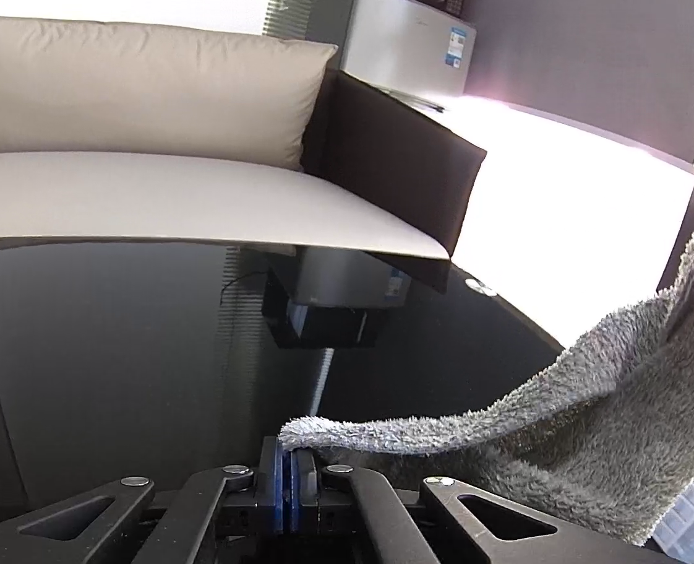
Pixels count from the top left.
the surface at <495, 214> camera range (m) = 1.587
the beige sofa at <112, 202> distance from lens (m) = 0.614
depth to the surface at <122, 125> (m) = 0.978
